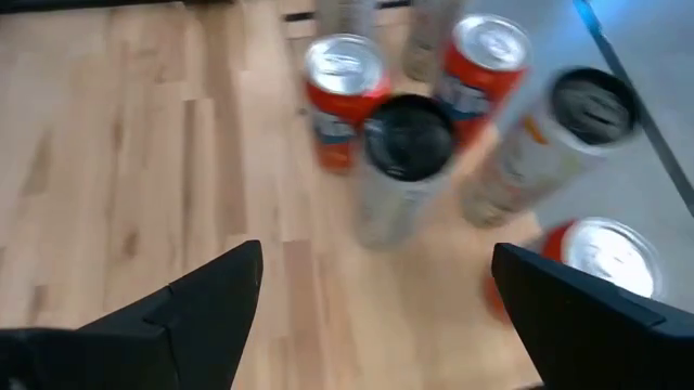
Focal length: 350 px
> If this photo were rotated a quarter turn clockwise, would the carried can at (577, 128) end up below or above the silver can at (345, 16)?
below
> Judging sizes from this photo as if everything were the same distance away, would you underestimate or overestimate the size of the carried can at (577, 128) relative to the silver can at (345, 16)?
overestimate
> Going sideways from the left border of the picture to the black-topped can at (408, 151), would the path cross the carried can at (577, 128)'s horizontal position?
no
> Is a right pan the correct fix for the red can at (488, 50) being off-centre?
yes
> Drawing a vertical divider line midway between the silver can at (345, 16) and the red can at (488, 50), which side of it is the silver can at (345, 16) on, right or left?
left
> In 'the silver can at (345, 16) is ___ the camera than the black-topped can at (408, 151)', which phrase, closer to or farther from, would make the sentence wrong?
closer to
